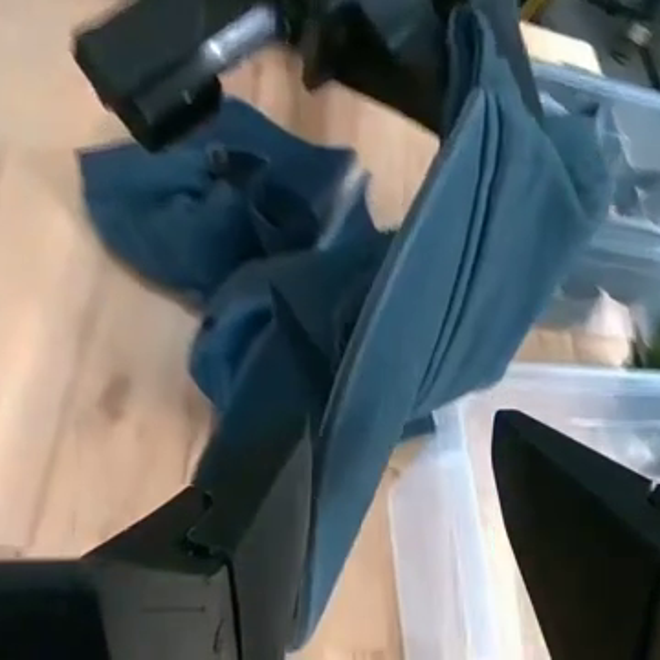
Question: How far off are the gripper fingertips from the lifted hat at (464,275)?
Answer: approximately 6.3 cm

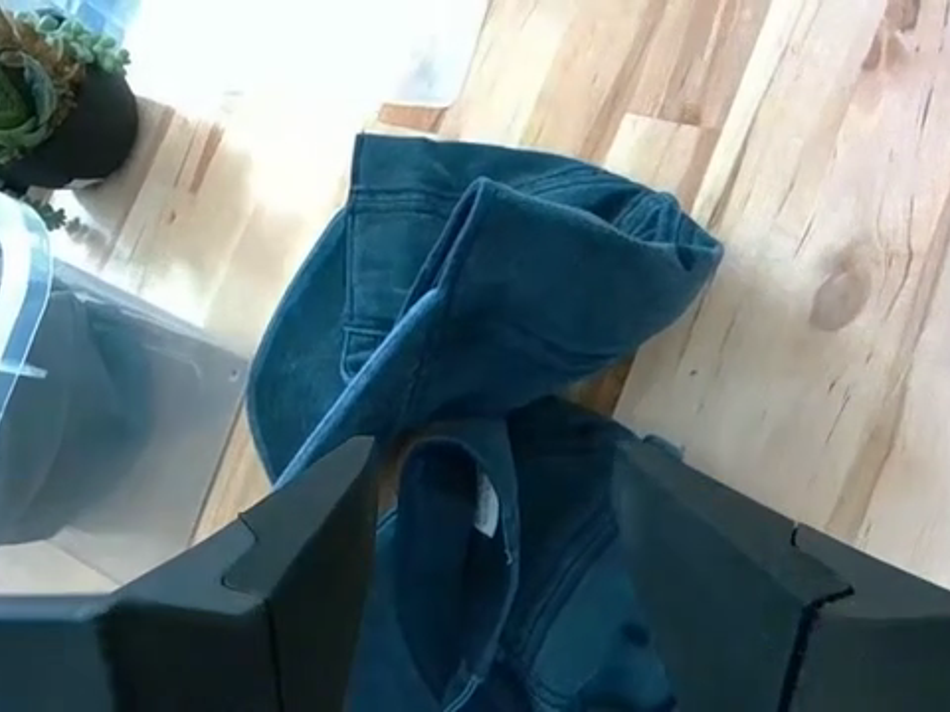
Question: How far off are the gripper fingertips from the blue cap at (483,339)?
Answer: approximately 9.6 cm

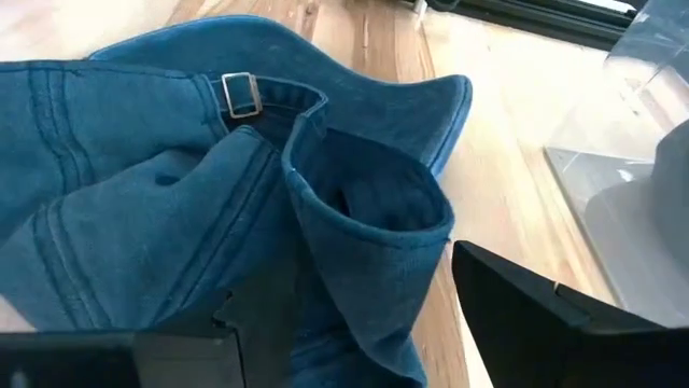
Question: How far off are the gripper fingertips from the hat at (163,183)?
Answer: approximately 8.8 cm

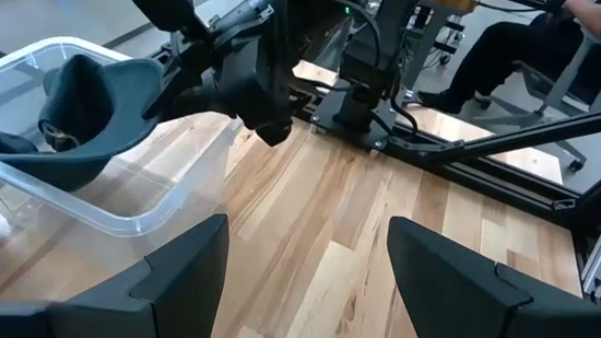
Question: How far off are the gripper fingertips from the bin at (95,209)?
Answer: approximately 20.4 cm

